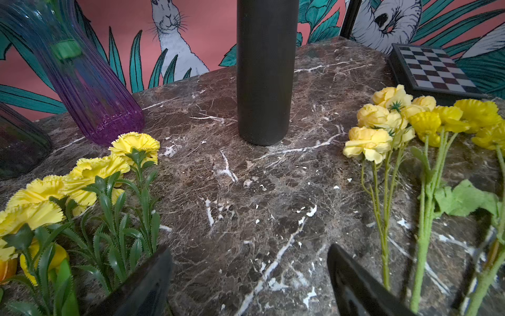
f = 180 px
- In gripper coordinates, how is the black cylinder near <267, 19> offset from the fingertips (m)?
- 0.022 m to the right, 0.124 m up, 0.179 m forward
